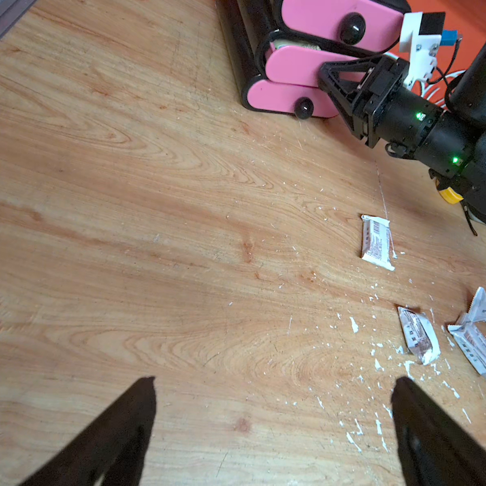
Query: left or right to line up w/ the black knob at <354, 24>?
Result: From what I can see, right.
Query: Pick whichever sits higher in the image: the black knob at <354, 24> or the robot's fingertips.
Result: The black knob at <354, 24> is higher in the image.
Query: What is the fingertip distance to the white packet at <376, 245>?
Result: 34.1 cm away.
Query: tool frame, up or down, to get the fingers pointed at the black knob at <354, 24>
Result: To aim directly at the black knob at <354, 24>, the end effector must shift, in its own frame, up.
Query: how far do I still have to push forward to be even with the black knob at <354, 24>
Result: The black knob at <354, 24> is 33.9 cm ahead.
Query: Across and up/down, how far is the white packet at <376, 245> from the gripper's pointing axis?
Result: Move the gripper 15.5 cm right and 10.3 cm down.
